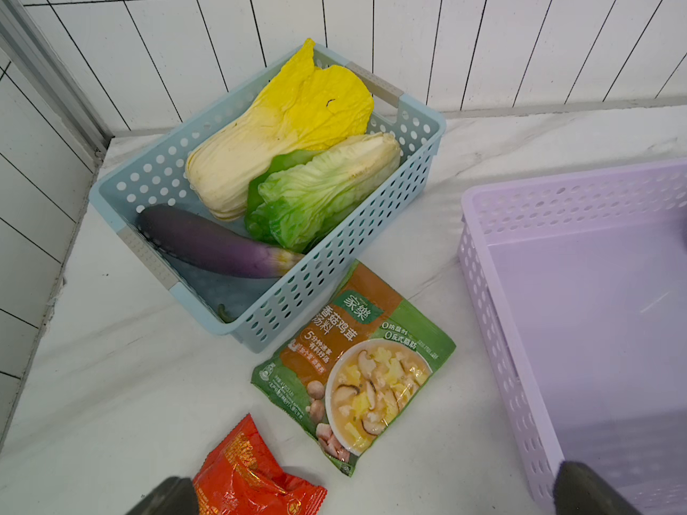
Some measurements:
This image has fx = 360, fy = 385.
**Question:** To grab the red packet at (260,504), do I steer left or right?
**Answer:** Left.

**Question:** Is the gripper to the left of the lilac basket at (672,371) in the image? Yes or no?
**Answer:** Yes

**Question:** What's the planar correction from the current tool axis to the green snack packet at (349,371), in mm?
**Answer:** You'd move 5 mm to the left and 123 mm down.

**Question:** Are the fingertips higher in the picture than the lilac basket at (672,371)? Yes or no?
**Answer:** No.

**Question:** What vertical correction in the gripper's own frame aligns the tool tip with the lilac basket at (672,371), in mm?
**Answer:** The up/down move of the end effector in its own frame that lines it up with the lilac basket at (672,371) is 126 mm down.

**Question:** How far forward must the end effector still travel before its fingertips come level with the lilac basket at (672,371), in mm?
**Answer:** Looks like 197 mm.

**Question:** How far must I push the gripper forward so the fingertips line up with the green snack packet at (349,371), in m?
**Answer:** Still 0.193 m.

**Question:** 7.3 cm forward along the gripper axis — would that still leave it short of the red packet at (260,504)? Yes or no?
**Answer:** Yes

